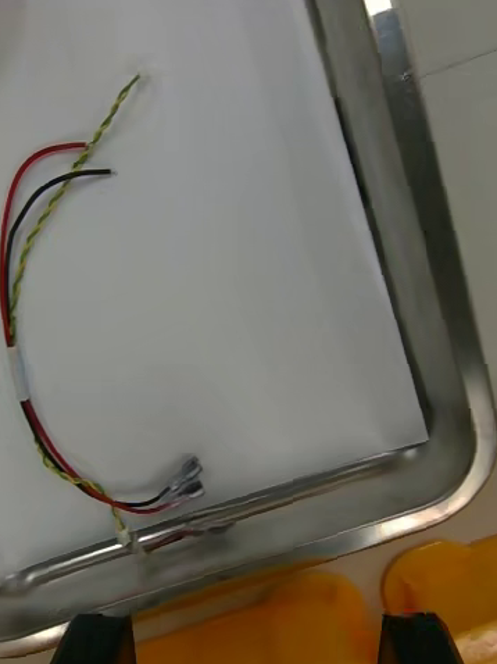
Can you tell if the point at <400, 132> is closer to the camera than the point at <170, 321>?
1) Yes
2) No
1
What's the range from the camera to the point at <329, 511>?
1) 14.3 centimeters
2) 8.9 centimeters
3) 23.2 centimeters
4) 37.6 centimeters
3
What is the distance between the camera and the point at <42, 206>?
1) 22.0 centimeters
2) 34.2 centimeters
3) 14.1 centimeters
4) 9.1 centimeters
1
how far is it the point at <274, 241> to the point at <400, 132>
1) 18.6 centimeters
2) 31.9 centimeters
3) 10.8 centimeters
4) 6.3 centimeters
4
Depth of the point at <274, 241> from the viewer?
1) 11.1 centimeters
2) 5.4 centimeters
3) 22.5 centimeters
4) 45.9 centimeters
3
